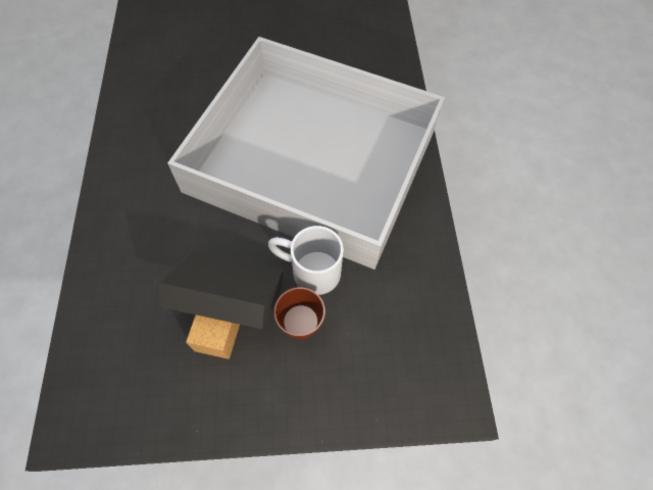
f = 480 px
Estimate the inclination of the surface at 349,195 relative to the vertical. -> 90°
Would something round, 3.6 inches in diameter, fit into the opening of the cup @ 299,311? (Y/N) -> N
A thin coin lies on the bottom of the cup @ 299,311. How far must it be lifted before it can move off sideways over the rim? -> 1.7 inches
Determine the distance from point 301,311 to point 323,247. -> 3.7 inches
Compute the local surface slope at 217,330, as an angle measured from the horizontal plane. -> 0°
